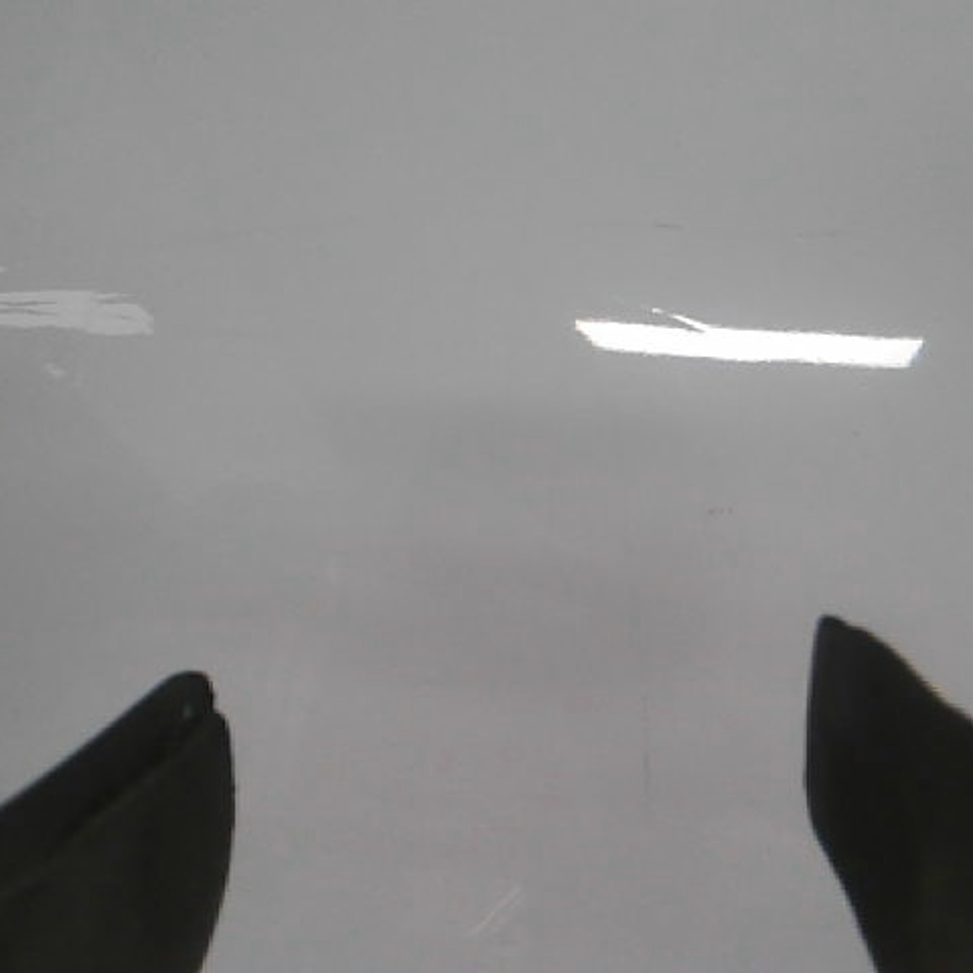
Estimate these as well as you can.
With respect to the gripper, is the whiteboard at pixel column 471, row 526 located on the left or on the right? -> left
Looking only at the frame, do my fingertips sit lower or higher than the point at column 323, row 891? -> higher
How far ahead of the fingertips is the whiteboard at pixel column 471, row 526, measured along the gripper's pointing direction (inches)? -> 9 inches
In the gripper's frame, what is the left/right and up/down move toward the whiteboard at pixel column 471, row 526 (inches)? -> left 1 inch, down 3 inches
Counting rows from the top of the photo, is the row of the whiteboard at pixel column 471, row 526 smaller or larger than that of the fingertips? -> smaller
